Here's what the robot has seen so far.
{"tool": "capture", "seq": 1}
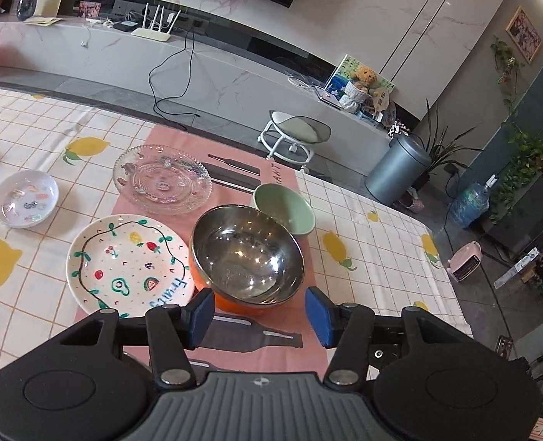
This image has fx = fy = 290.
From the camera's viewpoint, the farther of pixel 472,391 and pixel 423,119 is pixel 423,119.
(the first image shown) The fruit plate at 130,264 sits 0.28 metres from the camera.
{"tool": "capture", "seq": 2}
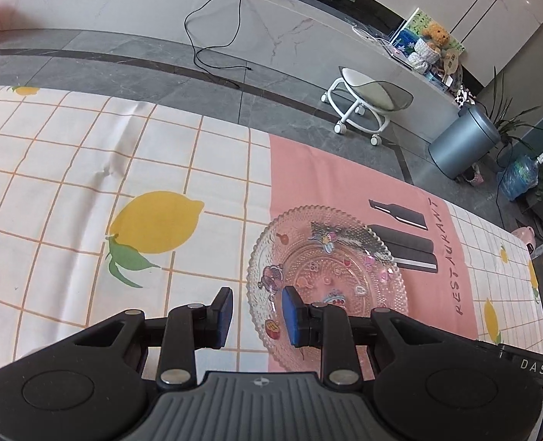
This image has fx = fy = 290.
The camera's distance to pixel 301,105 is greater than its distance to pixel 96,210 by 0.89 metres.
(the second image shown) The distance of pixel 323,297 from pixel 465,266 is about 0.25 metres.
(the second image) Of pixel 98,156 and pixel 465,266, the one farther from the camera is pixel 465,266.
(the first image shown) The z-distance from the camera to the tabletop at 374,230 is 0.57 metres.
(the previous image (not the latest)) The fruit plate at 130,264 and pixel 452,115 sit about 2.23 metres from each other.
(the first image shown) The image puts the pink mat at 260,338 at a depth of 0.30 metres.
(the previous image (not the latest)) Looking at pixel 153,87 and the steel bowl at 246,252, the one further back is pixel 153,87.
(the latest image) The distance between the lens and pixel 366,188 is 0.30 metres.
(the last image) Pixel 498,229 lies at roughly 0.45 metres from the camera.
